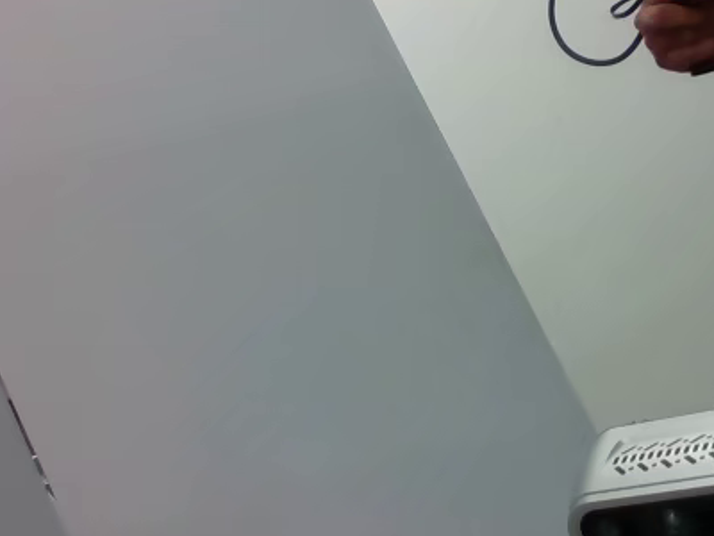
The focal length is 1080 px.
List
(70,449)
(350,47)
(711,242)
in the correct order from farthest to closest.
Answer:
(711,242) → (350,47) → (70,449)

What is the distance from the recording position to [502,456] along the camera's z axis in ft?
2.858

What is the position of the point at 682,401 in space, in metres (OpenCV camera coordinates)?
(0.699, 0.286, 2.326)

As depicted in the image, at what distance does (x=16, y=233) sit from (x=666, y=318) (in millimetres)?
1751

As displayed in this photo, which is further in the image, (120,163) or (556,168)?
(556,168)

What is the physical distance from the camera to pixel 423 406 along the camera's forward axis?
0.871m

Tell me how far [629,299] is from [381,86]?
1566 millimetres

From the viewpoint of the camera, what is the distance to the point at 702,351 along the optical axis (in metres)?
2.301

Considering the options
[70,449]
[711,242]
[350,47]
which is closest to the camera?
[70,449]

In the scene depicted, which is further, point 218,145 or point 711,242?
point 711,242

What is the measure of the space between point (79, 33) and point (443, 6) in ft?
5.722

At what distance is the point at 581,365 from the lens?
2.427 m

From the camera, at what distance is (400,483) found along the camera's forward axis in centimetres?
85.4

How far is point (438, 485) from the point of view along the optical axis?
0.858 metres

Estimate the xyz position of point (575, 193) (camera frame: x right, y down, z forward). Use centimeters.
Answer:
(48.6, -16.5, 240.8)

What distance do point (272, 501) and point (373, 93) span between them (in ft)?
1.140

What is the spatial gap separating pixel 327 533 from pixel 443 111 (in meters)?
1.816

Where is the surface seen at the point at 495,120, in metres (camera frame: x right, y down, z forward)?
(0.318, -0.339, 2.487)

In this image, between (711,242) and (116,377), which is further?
(711,242)

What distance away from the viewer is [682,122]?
229.0 centimetres

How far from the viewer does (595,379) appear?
241.3 cm

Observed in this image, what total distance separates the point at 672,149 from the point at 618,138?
0.118 meters

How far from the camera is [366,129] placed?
0.916 m
